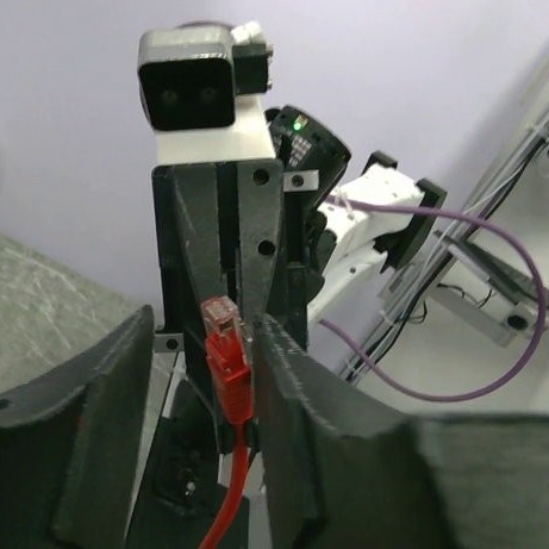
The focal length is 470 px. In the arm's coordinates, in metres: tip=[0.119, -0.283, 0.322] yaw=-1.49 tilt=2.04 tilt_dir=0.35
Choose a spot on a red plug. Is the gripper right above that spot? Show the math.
Red plug: at (225, 349)
Spot straight below the gripper: (202, 321)
Error right in the picture: about 0.008 m
Error up in the picture: about -0.013 m
Picture right, in the arm's axes = (cos(yaw), sin(yaw)) = (cos(-1.49), sin(-1.49)) = (0.081, -0.997)
Picture up, in the arm's axes = (-sin(yaw), cos(yaw)) = (0.997, 0.081)
Move = error right * picture right + error up * picture up = 0.008 * (0.081, -0.997) + (-0.013) * (0.997, 0.081) = (-0.012, -0.009) m
Target = tip + move = (0.119, -0.283) + (-0.012, -0.009) = (0.107, -0.292) m
Distance to move = sqrt((-0.012)^2 + (-0.009)^2) = 0.015 m
Lined up (within 0.02 m)? 0.015 < 0.02, so yes
